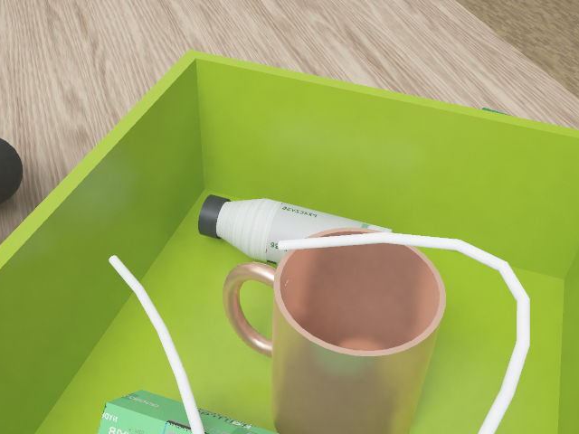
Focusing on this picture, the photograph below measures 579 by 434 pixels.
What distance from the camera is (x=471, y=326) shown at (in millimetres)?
446

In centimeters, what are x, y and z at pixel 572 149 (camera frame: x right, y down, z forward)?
(17.5, -4.2, 41.5)

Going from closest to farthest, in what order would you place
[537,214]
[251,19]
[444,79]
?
[537,214] < [444,79] < [251,19]

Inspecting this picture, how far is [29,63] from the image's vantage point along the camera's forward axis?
0.685 meters

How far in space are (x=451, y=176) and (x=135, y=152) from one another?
20.9 centimetres

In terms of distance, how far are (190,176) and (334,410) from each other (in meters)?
0.238

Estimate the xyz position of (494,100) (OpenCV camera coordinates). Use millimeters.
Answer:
(203, -115, 665)

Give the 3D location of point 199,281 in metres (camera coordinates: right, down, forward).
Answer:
(-0.062, 0.045, 0.468)

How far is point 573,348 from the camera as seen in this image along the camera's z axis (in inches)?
15.87

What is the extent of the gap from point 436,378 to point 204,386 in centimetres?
14.2

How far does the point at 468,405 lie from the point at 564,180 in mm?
156

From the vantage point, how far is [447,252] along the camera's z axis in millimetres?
498

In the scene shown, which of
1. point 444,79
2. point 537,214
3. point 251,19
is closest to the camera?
point 537,214

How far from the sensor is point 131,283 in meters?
0.353

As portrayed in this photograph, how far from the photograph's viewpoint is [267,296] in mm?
460

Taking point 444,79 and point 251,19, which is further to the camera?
point 251,19

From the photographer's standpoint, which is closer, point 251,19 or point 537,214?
point 537,214

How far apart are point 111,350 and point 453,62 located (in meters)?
0.481

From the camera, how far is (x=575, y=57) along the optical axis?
2.198m

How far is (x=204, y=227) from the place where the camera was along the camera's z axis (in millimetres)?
474

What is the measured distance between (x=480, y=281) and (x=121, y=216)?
251mm

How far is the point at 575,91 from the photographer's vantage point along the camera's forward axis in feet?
6.673
